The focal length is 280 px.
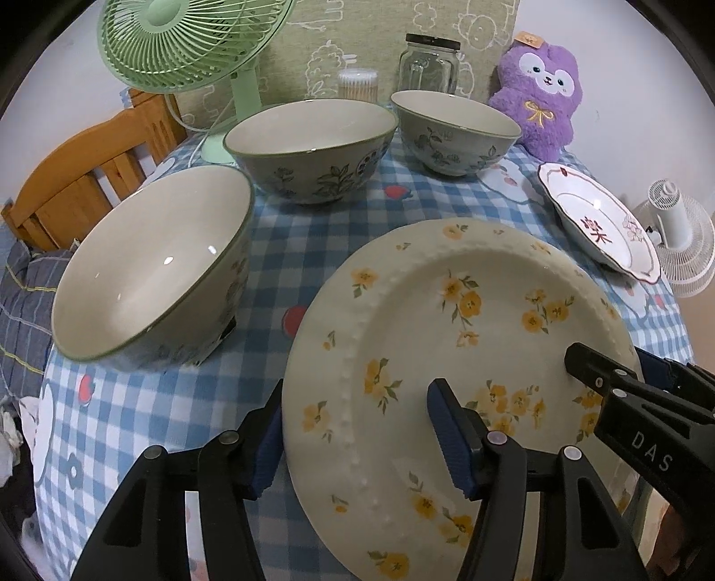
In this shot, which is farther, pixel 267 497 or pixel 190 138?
pixel 190 138

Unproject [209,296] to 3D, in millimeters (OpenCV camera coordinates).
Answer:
(-53, -6, 86)

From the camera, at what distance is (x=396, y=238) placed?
5.39 inches

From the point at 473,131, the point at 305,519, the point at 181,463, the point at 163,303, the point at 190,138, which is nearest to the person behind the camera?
the point at 181,463

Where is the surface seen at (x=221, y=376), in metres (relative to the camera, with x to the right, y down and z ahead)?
(-0.077, 0.035, 0.136)

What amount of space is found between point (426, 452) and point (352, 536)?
2.03 inches

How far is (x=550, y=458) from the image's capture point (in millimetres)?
62

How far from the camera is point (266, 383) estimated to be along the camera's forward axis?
0.444 ft

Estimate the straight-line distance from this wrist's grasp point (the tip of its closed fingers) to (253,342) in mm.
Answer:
65

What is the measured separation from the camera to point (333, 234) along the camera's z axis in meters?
0.19

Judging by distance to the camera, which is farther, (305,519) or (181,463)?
(305,519)

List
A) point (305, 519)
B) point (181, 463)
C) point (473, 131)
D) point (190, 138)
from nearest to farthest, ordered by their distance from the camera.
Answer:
point (181, 463) < point (305, 519) < point (473, 131) < point (190, 138)

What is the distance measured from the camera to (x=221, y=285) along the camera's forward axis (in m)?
0.09

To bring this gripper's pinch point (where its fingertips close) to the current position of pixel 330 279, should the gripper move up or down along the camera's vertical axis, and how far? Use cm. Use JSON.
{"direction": "up", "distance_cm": 5.0}

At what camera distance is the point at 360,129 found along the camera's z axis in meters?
0.19

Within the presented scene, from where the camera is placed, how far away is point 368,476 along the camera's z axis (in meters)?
0.08

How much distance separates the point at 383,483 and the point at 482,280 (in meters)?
0.12

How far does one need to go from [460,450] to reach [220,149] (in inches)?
14.26

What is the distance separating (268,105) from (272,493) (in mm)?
475

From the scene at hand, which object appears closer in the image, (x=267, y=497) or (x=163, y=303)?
(x=267, y=497)

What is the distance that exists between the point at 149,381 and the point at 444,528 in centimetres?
17.9

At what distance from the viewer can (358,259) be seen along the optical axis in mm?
129

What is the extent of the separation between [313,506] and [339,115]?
26.5cm

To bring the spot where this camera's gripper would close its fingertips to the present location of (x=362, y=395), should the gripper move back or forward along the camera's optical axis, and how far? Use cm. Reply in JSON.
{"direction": "back", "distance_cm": 2.5}

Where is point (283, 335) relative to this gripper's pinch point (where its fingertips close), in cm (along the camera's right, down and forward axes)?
(-4.3, -2.2, 1.9)

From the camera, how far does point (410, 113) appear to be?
172mm

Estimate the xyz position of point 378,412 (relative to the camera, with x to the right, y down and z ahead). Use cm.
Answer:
(0.8, 4.2, 10.9)
